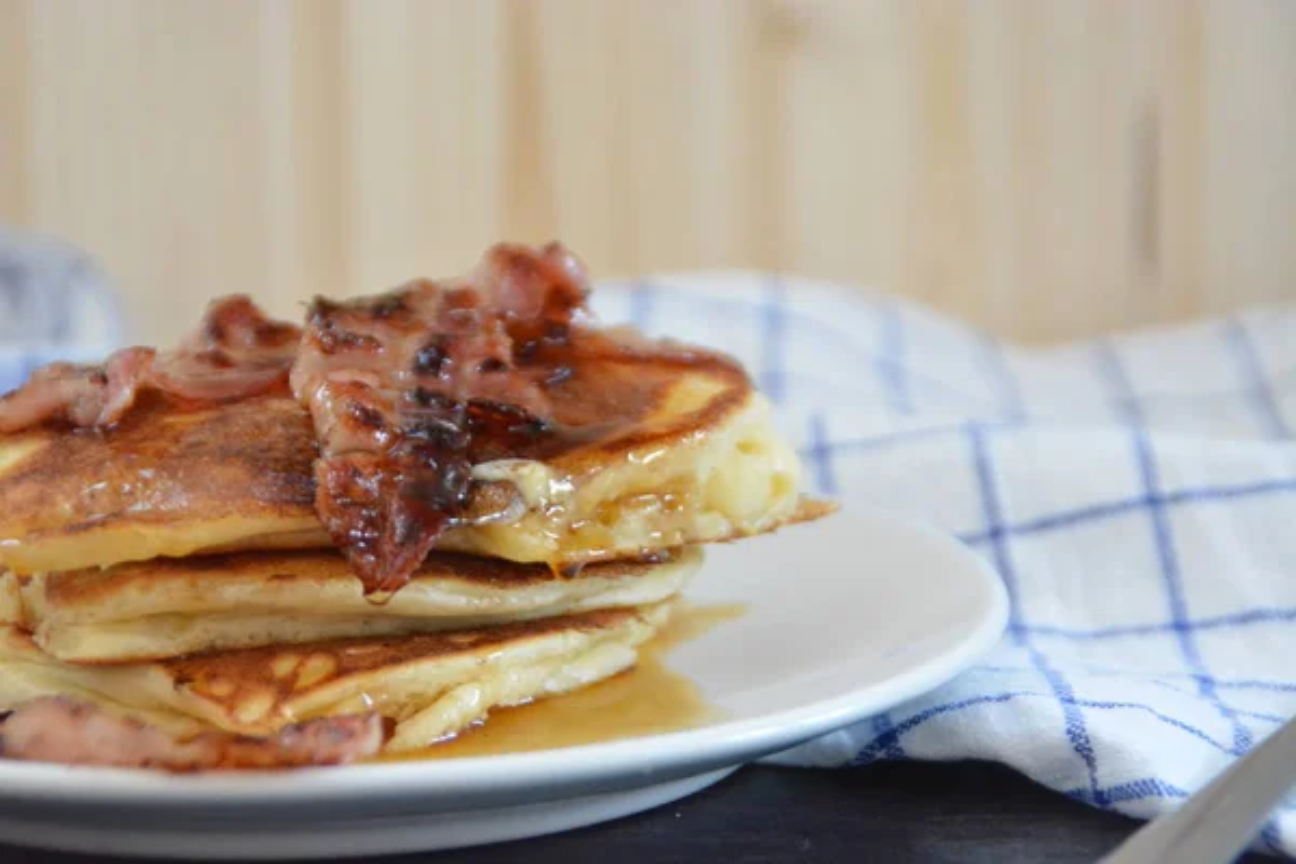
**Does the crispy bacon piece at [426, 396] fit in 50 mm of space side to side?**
Yes.

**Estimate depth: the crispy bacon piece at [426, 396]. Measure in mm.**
Approximately 319 mm.

